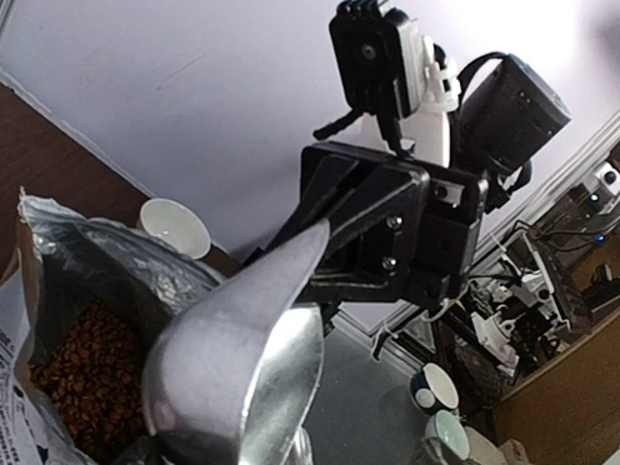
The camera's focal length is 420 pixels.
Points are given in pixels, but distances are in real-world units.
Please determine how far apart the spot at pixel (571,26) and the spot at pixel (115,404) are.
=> around 79.9 cm
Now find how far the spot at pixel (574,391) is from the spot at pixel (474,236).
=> around 291.8 cm
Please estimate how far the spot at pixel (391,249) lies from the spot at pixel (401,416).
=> around 66.9 cm
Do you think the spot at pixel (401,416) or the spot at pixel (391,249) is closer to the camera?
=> the spot at pixel (391,249)
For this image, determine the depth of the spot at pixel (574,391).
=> around 231.8 cm
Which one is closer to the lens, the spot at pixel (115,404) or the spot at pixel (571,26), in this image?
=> the spot at pixel (115,404)
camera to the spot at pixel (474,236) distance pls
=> around 20.2 cm
